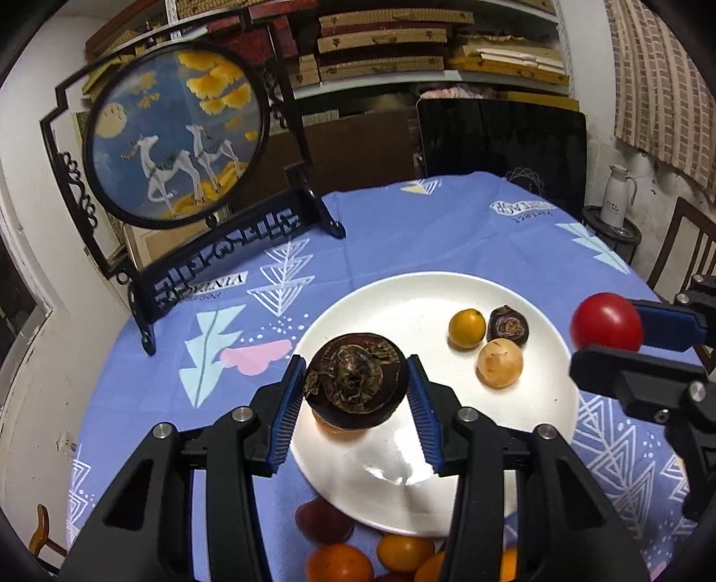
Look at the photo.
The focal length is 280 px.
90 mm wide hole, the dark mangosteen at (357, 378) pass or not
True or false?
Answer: true
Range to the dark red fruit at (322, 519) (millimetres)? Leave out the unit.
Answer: 135
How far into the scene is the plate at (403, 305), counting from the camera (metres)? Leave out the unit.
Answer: 0.296
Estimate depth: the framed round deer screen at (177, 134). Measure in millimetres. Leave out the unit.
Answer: 292
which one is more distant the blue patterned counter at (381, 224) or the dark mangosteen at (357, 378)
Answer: blue patterned counter
